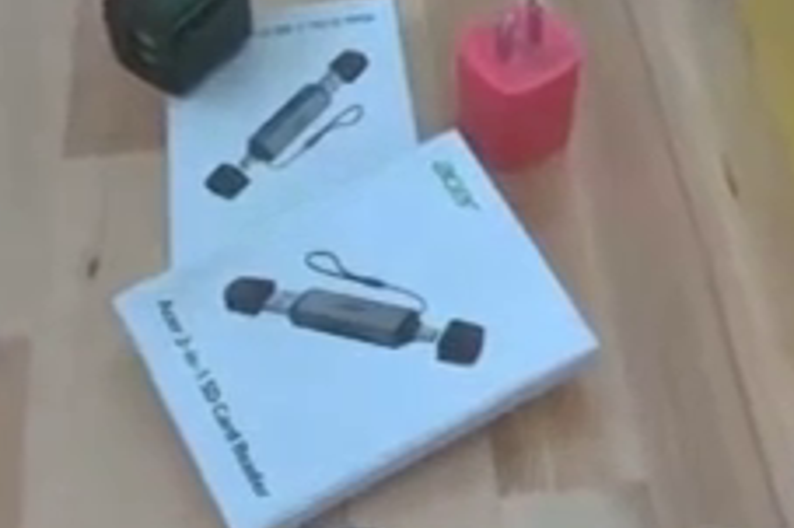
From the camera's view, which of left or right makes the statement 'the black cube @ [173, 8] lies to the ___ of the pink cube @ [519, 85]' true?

left

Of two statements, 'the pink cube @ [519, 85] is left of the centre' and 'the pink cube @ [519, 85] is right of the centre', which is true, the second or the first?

the second

